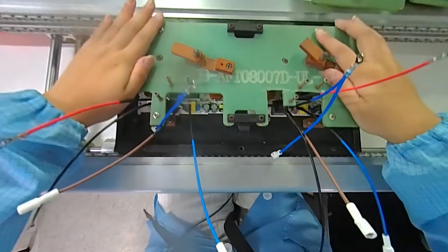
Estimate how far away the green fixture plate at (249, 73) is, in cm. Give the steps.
Edges: (150, 46), (356, 50)
Real size: about 25.4 cm
Size in pixels = sqrt((356 - 150)^2 + (50 - 46)^2) = 206 px
Focal length: about 200 px
Distance = focal length * real size / size in pixels = 200 * 25.4 / 206 = 24.7 cm
